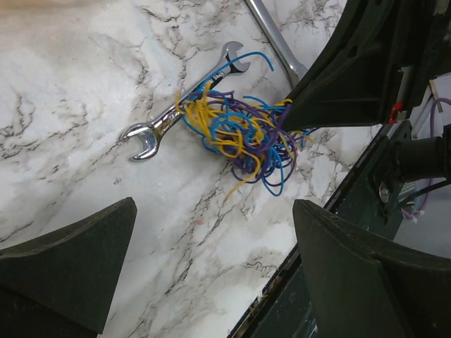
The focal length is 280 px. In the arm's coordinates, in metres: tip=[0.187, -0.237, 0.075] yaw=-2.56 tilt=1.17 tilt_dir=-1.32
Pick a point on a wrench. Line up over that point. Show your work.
Wrench: at (151, 132)
Going straight down, the gripper lands at: (166, 211)
Error right in the picture ≈ -0.016 m
Error up in the picture ≈ 0.055 m
Picture right, in the arm's axes = (cos(yaw), sin(yaw)) = (cos(-2.56), sin(-2.56)) = (-0.836, -0.549)
Picture up, in the arm's axes = (-sin(yaw), cos(yaw)) = (0.549, -0.836)
Move = error right * picture right + error up * picture up = -0.016 * (-0.836, -0.549) + 0.055 * (0.549, -0.836) = (0.044, -0.037) m
New position = tip + move = (0.187, -0.237) + (0.044, -0.037) = (0.231, -0.274) m
Distance to move = sqrt(0.044^2 + (-0.037)^2) = 0.057 m
Lined up to begin with (within 0.02 m)? 0.057 >= 0.02, so no
